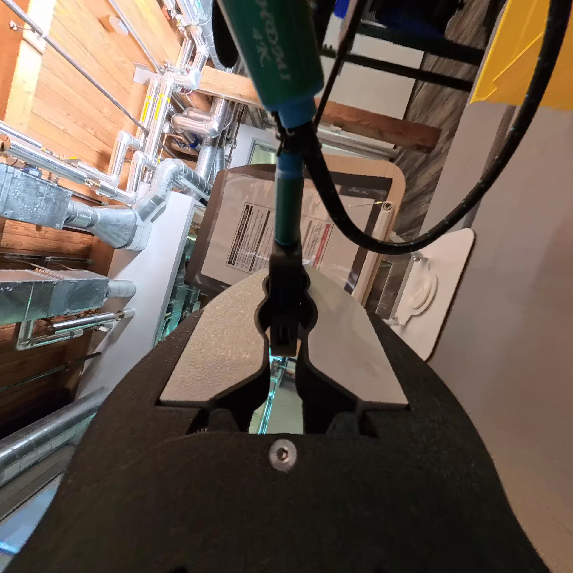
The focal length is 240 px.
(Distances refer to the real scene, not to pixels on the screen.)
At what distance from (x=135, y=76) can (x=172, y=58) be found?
601 mm

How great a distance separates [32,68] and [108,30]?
3.878ft

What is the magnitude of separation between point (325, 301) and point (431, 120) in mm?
3933

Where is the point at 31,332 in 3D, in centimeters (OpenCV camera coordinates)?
(-211.8, 38.5, 199.6)

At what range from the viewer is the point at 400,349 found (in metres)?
0.079

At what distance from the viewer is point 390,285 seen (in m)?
2.612

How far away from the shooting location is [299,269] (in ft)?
0.324

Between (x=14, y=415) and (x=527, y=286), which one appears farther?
(x=14, y=415)

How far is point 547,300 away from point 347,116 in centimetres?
303.3

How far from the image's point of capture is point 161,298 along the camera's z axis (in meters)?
2.851

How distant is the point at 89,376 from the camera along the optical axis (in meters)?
2.956

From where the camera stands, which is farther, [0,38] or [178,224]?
[178,224]

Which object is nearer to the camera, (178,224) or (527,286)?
(527,286)

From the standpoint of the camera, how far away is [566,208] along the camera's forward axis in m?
0.236

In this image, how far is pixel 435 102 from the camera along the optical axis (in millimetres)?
3069

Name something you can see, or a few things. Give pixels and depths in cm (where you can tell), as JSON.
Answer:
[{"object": "black cable", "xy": [328, 198]}, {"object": "small black HDMI switch", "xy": [284, 313], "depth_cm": 10.7}, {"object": "blue collar", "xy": [290, 164], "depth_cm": 8.1}]

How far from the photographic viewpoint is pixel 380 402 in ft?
0.209

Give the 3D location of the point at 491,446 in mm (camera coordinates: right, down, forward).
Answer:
(199, 155, 233)
